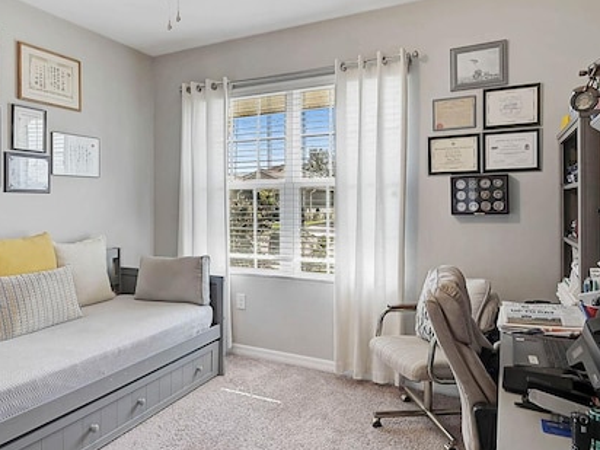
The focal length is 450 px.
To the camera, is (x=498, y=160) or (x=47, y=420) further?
(x=498, y=160)

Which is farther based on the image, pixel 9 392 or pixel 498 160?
pixel 498 160

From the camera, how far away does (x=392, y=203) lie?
312cm

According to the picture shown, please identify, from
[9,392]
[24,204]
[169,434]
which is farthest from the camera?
[24,204]

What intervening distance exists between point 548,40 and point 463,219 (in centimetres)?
118

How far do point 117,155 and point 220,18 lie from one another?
1.42m

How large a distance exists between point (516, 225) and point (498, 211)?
0.13 metres

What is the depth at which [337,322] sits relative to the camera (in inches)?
128

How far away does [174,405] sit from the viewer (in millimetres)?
2795

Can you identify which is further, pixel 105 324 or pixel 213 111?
pixel 213 111

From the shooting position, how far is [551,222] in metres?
2.75

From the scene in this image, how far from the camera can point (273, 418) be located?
267 cm

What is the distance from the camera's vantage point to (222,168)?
12.0 feet

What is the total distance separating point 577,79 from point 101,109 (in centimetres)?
335

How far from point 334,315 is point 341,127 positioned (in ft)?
4.51

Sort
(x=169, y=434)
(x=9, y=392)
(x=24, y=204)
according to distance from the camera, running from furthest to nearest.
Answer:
1. (x=24, y=204)
2. (x=169, y=434)
3. (x=9, y=392)

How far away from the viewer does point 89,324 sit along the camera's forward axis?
2.62 meters

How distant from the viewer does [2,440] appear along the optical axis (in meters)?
1.82

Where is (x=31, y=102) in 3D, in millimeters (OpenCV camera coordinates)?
(-1880, -856, 2989)

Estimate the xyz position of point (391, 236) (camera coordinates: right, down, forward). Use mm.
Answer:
(624, 78, 3124)

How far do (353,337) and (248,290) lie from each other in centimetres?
96

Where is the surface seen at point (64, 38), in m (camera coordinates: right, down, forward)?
(-1.76, -1.40, 3.20)

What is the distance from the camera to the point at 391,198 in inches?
123
